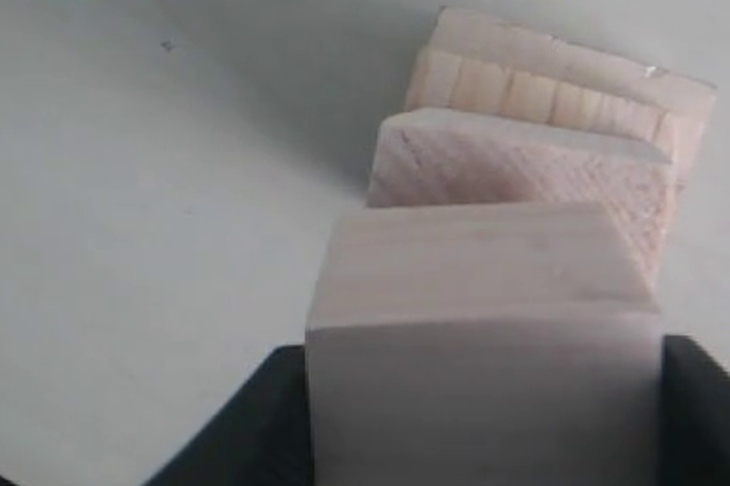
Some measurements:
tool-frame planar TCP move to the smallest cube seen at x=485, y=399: 0 mm to the right, 9 mm up
